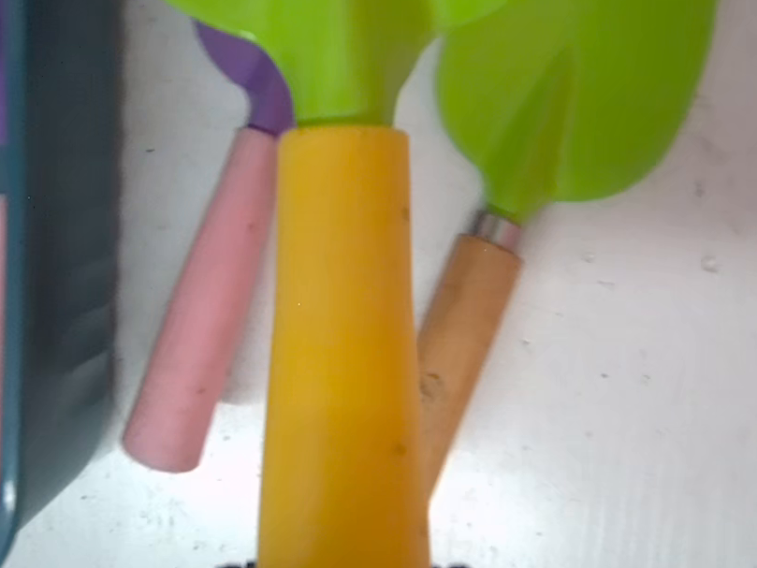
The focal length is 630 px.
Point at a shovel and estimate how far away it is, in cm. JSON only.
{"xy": [570, 74], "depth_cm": 19.1}
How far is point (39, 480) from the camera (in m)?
0.188
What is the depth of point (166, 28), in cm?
21.8
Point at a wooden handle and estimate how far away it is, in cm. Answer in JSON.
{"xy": [483, 269], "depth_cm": 18.5}
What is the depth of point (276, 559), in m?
0.074
